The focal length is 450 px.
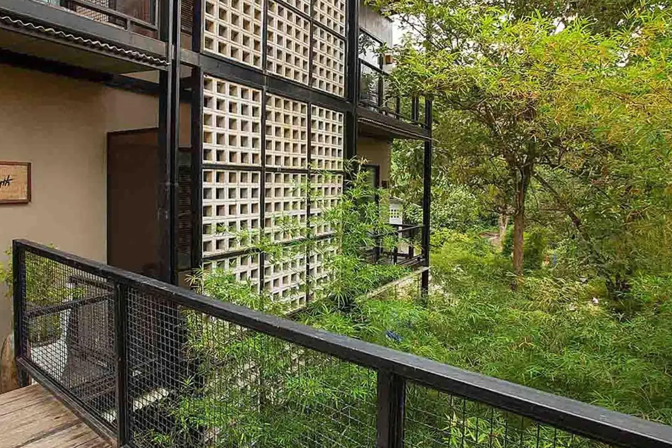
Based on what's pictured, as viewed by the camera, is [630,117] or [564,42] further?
[564,42]

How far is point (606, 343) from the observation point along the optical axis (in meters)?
3.93

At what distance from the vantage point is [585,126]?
17.3 feet

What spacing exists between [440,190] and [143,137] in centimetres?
845

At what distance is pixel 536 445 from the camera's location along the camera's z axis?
1.13 meters

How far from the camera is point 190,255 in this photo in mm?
3880

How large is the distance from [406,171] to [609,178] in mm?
5050

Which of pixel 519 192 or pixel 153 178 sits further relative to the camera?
pixel 519 192

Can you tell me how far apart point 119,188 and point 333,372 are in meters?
3.45

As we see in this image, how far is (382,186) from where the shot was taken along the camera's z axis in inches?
387

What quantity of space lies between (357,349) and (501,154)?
6.76 metres

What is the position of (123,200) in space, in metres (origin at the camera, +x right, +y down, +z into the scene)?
(-2.14, -0.24, 4.55)

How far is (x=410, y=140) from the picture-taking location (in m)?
8.50

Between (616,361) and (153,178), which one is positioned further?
(153,178)

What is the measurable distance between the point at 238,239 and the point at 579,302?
3.76 metres

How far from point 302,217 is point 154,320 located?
10.2ft

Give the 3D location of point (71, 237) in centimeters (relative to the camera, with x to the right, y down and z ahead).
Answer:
(-254, 12, 437)

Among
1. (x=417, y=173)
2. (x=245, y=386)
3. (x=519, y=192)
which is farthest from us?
(x=417, y=173)

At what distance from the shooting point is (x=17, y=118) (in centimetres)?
388

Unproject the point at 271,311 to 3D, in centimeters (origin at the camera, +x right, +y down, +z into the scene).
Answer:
(-55, 74, 390)

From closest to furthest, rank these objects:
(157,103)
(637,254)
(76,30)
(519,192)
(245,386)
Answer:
1. (245,386)
2. (76,30)
3. (157,103)
4. (637,254)
5. (519,192)

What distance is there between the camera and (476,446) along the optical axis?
4.30 feet

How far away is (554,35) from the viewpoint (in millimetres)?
4259
